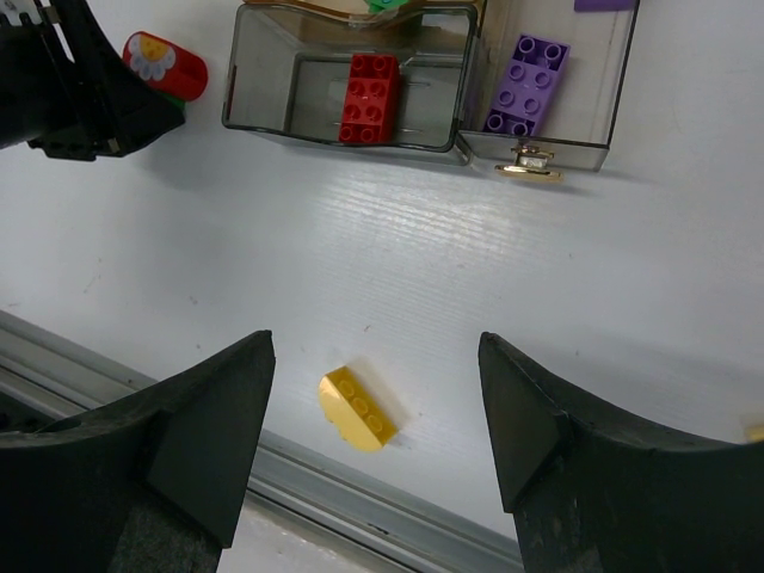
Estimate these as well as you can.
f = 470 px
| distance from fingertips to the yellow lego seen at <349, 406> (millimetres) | 187 |
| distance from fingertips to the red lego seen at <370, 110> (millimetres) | 216 |
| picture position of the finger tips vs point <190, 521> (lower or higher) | higher |
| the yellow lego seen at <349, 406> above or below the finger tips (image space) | below |
